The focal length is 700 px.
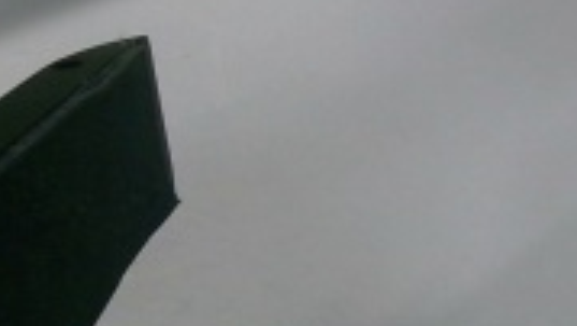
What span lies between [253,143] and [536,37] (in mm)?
87

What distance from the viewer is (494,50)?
19.3cm

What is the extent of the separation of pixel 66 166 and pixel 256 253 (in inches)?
3.43

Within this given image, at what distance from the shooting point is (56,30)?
0.693 feet

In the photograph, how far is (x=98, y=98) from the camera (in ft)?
0.279

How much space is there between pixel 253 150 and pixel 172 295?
1.58 inches

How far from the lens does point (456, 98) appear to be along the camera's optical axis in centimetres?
18.4

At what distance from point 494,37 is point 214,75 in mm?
80

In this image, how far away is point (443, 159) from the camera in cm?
17.2

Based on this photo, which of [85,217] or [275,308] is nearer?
[85,217]

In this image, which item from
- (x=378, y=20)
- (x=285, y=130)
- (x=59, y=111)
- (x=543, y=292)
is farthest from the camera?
(x=378, y=20)

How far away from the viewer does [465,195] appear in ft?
0.544

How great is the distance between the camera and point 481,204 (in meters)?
0.164

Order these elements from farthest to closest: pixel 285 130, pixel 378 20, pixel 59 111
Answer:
pixel 378 20 > pixel 285 130 > pixel 59 111

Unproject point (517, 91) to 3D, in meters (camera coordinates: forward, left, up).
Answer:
(0.183, -0.062, 0.019)

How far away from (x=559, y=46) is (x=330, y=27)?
0.221ft

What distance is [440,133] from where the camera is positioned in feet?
0.582

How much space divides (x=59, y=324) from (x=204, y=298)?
80 mm

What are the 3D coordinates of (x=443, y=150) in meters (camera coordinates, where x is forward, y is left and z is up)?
(0.174, -0.039, 0.003)

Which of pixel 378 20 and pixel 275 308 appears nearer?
pixel 275 308

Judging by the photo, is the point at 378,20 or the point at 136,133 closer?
the point at 136,133

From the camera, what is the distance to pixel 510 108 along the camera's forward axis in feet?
0.590

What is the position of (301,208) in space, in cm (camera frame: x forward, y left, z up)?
(16.9, -0.4, -1.0)
